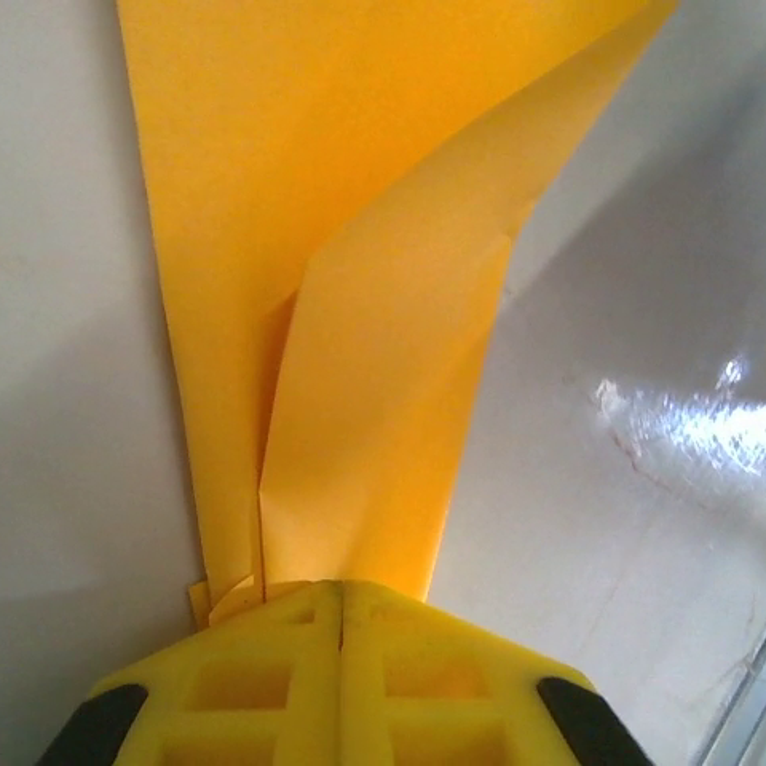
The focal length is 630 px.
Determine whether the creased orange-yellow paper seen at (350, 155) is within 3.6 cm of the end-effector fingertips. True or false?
false
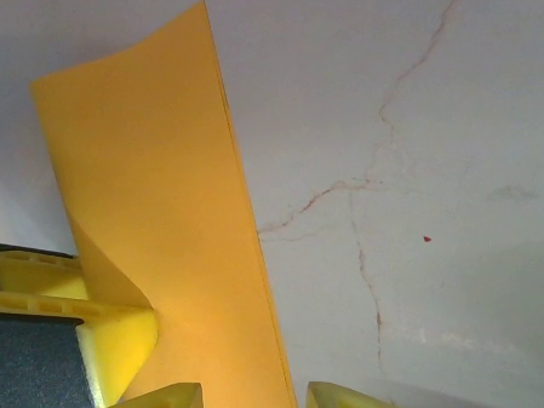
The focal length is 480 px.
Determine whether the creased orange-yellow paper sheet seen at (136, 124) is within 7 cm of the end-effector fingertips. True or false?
false
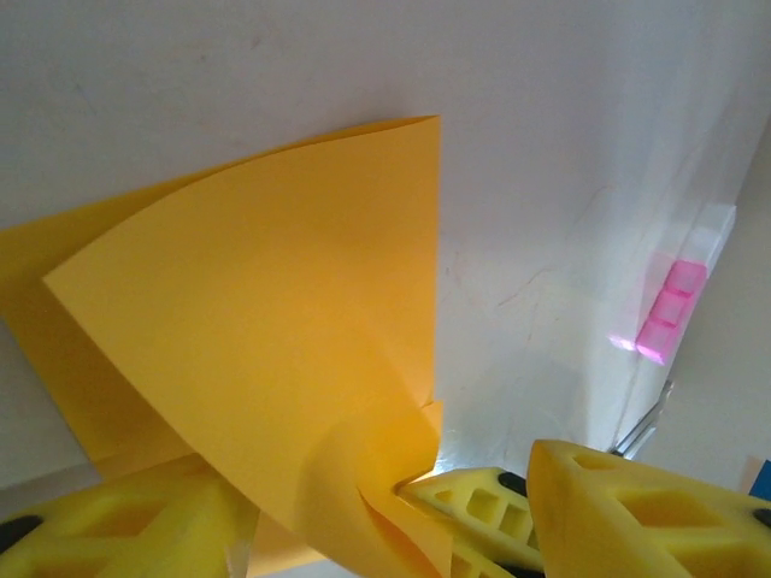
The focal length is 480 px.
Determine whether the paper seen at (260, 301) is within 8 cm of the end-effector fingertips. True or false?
true
